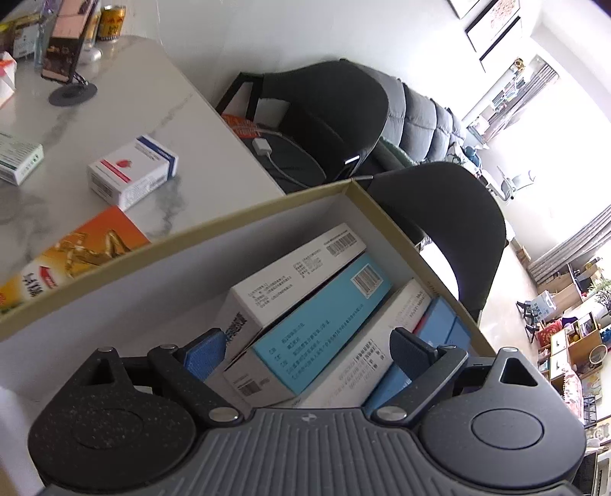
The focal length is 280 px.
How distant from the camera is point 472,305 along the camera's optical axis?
2.358 feet

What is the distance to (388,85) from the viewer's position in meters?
1.192

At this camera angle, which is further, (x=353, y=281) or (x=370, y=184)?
(x=370, y=184)

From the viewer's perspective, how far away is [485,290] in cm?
71.1

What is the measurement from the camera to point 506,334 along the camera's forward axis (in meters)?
2.064

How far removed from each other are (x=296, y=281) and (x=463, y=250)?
0.749 meters

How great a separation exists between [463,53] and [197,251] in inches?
94.15

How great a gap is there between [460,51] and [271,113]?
158.9 centimetres

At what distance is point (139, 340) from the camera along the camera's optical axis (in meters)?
0.181

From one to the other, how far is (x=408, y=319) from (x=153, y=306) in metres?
0.170

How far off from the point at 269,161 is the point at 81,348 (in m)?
0.884

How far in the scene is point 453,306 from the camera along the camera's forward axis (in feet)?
0.695

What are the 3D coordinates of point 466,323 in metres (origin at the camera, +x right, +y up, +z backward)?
(0.131, -0.048, -0.207)

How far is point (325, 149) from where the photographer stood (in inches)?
39.51

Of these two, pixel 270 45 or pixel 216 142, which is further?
pixel 270 45

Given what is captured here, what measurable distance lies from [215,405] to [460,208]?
846 millimetres

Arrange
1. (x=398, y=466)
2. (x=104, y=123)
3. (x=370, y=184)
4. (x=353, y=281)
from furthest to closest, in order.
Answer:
(x=370, y=184) > (x=104, y=123) > (x=353, y=281) > (x=398, y=466)

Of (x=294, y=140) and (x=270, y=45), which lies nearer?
(x=270, y=45)

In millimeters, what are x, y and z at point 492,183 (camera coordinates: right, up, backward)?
(2305, 1014, -2942)

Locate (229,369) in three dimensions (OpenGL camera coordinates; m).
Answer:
(-0.055, -0.074, -0.189)

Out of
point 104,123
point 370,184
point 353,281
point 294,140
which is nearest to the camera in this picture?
point 353,281

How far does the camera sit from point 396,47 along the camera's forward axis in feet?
3.666

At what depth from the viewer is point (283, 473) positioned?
3.9cm
